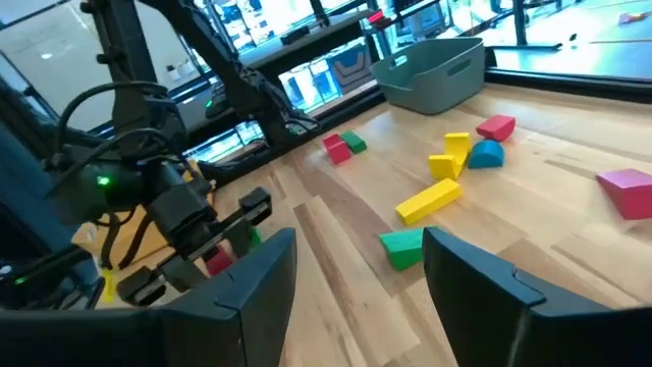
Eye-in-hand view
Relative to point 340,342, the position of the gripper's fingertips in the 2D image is higher.
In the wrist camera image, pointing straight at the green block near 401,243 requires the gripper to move down.
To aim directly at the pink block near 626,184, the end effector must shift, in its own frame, down.
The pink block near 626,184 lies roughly 0.280 meters from the fingertips.
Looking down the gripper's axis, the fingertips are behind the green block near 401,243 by 0.177 meters.
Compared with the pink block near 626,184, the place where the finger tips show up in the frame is lower.
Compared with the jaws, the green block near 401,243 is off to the right.
